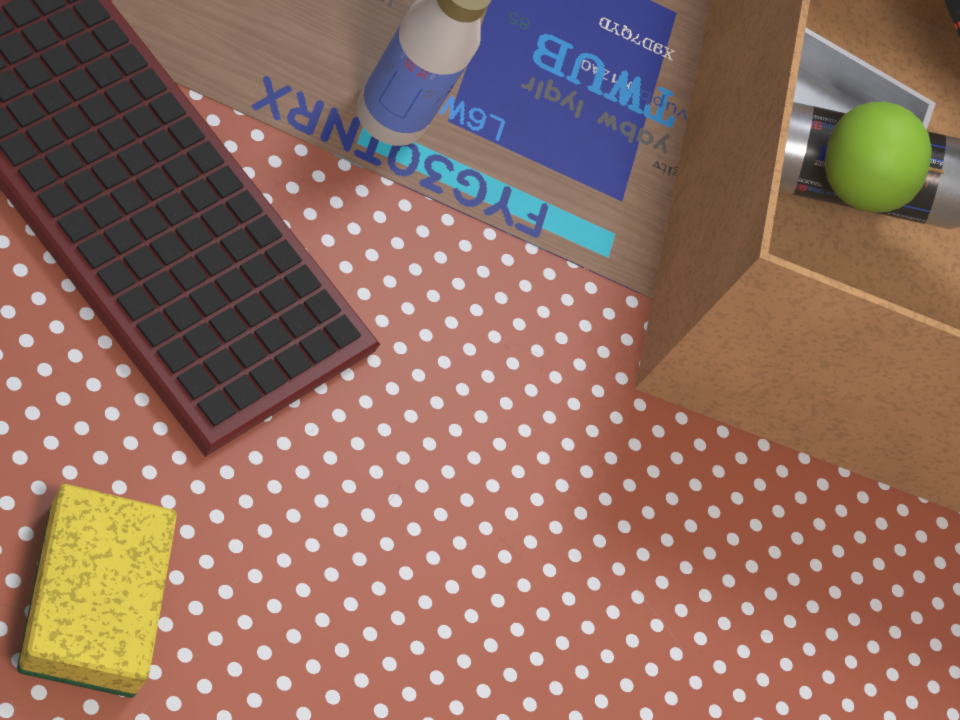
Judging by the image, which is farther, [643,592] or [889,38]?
[889,38]

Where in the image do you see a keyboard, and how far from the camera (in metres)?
[161,224], 1.358 metres

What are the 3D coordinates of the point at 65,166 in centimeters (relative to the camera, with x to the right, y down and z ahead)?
(-23.8, -11.1, 135.3)

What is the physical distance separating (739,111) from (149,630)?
1.616 ft

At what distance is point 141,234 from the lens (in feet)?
4.440

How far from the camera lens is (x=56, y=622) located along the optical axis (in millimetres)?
1213

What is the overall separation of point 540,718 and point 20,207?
1.353 ft

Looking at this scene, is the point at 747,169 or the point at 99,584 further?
the point at 747,169

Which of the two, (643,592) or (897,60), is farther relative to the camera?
(897,60)

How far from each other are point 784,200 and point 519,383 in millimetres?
251

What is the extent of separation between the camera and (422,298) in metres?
1.420

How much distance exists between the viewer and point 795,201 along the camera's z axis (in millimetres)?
1554

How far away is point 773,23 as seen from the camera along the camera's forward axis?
144.4 cm

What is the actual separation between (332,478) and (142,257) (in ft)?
0.545

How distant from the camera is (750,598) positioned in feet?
4.621

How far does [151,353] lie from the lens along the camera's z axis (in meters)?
1.322

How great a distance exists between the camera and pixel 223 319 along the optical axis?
1.345m

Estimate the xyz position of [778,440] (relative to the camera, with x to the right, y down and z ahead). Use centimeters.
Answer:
(18.5, 5.0, 146.2)
